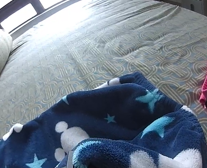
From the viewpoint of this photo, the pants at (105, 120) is 28.3 cm away.
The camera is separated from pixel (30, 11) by 202.3 cm.
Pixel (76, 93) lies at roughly 32.5 cm from the camera.
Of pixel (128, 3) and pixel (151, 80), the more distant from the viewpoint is pixel (128, 3).
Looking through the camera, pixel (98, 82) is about 39.8 cm away.
